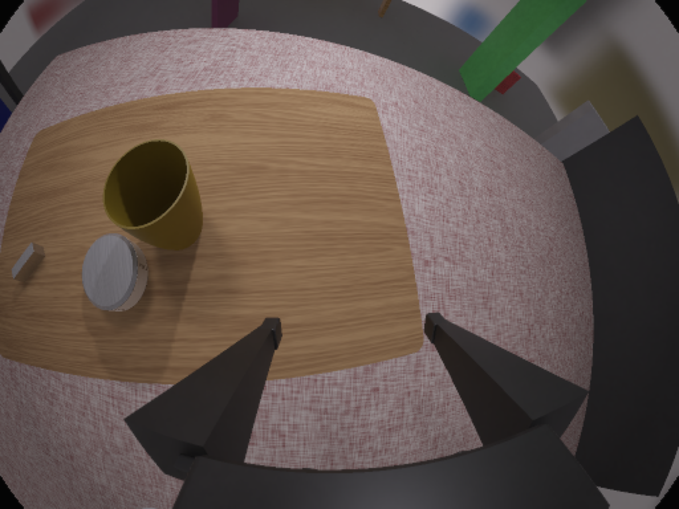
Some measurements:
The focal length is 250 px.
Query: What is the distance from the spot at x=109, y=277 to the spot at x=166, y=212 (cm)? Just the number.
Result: 13
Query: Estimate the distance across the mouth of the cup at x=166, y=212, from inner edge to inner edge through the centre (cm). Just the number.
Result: 8
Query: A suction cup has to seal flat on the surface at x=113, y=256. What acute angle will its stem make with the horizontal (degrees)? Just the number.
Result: 90
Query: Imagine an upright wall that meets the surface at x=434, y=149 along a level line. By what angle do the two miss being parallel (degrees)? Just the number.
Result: 90
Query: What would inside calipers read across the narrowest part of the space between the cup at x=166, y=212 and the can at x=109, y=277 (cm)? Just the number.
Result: 2
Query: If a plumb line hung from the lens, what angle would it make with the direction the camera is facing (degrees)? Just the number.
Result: 22
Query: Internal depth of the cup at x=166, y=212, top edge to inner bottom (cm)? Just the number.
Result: 10
